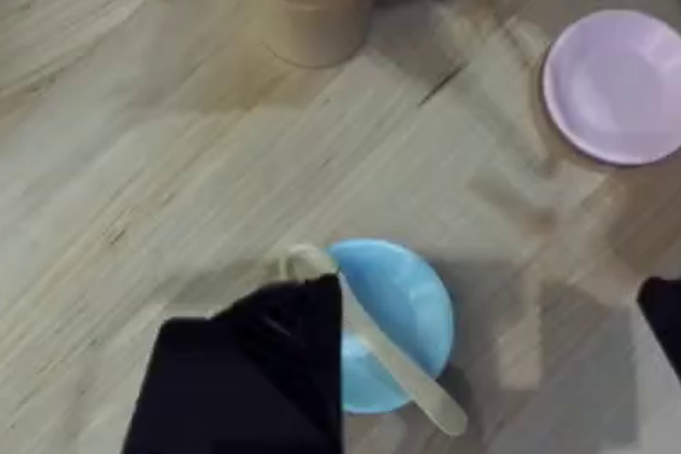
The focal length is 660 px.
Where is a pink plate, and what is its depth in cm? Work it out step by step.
Position in the image: (622, 87)
Endpoints: (624, 9), (624, 165)
Size in pixels = 165 - 9 = 156 px
Real size ≈ 8.0 cm
Depth = focal length × real size / size in pixels = 660 × 8.0 / 156 = 33.8 cm
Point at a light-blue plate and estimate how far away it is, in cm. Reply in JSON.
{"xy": [407, 295], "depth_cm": 30.6}
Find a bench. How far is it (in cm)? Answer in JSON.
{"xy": [42, 274], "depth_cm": 31.1}
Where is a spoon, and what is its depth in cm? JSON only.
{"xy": [392, 362], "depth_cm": 28.9}
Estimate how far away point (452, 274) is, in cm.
31.5
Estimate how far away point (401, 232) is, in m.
0.318
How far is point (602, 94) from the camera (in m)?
0.328
